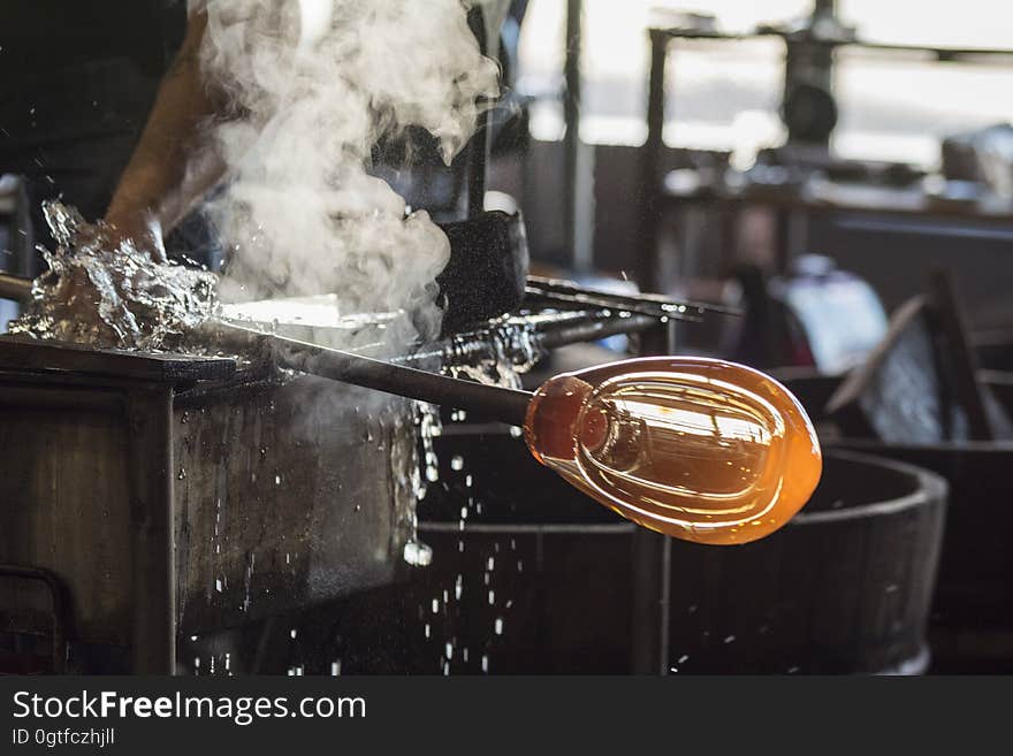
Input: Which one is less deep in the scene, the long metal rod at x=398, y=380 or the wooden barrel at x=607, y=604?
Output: the long metal rod
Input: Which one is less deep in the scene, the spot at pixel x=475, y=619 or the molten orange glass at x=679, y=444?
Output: the molten orange glass at x=679, y=444
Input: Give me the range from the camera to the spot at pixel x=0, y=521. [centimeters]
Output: roughly 166.1 centimeters
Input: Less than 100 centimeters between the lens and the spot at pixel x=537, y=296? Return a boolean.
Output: false
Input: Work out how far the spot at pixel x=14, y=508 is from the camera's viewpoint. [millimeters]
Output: roughly 1655 millimeters
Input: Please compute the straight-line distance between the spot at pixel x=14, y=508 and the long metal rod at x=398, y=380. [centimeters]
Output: roughly 30.8 centimeters
